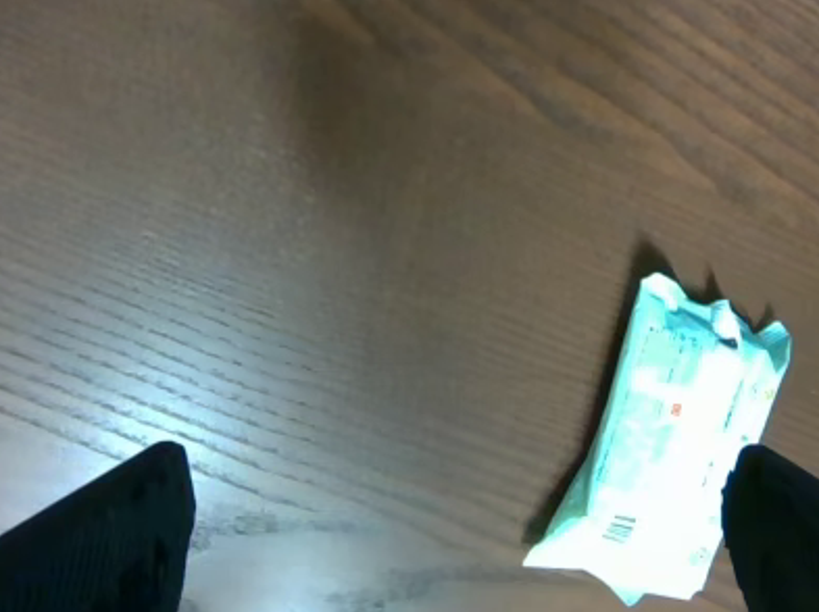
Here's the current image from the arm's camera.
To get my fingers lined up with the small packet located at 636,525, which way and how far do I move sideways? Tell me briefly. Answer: Roughly 7.5 cm right for the small packet located at 636,525.
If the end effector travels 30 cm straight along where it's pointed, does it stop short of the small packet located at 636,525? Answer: nope
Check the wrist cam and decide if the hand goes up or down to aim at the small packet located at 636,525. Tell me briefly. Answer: Shift down, then it points at the small packet located at 636,525.
